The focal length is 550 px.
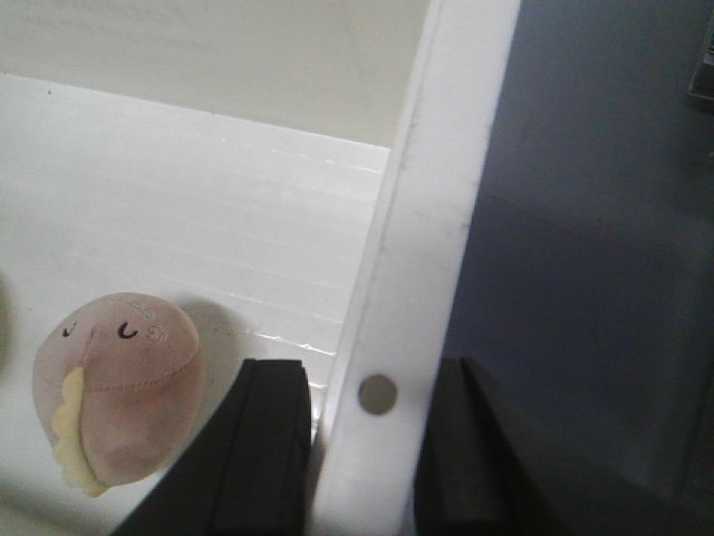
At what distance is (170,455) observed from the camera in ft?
0.878

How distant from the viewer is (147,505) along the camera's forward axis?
0.070 metres

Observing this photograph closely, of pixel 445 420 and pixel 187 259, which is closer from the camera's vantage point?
pixel 445 420

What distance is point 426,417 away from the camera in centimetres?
8.5

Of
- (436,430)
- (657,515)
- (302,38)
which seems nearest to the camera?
(657,515)

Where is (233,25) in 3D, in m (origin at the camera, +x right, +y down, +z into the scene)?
(-0.054, -0.100, 0.246)

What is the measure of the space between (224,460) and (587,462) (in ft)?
0.164

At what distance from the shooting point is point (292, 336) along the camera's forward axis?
318 millimetres

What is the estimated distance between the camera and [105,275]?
0.347 meters

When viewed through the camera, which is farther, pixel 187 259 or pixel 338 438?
pixel 187 259

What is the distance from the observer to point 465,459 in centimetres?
8.3

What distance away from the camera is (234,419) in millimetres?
89

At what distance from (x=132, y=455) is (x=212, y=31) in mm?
197

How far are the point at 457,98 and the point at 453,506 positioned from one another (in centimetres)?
6.6

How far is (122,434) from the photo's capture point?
249 millimetres

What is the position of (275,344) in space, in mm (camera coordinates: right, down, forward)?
(-46, 54, 315)

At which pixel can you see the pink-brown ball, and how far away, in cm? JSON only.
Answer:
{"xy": [113, 381], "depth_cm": 25.0}

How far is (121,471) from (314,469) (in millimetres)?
202
